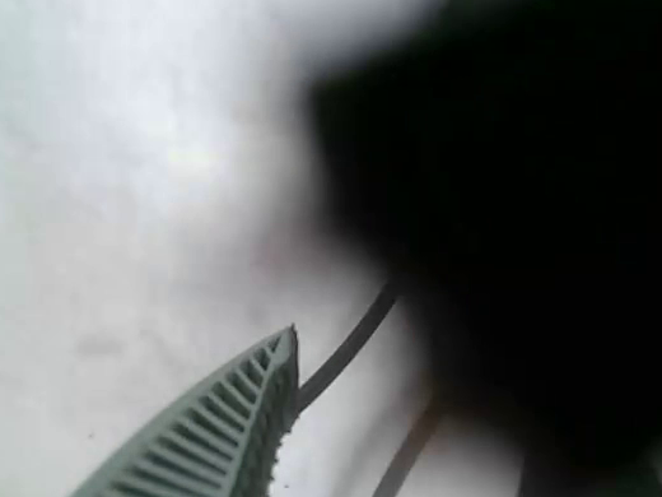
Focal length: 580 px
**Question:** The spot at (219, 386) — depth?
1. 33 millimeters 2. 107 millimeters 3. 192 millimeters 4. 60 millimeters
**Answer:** 2

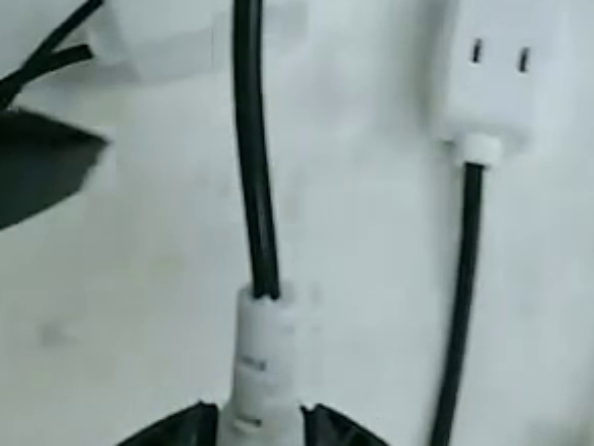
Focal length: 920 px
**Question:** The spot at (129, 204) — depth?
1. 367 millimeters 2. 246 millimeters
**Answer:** 2

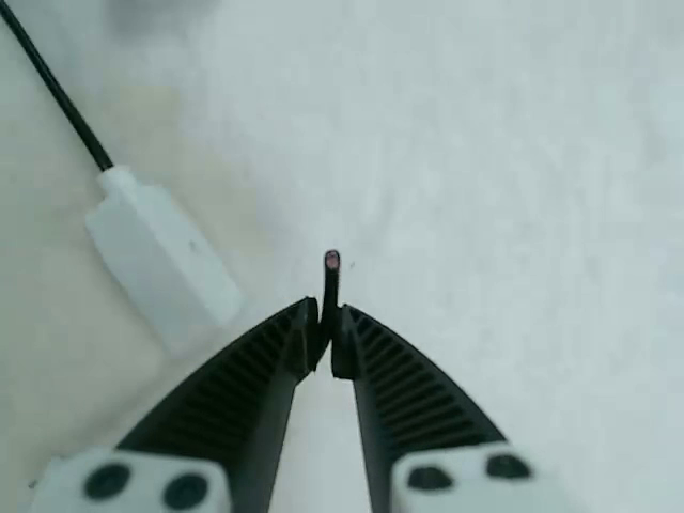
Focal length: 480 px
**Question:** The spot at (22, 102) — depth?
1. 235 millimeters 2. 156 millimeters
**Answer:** 2

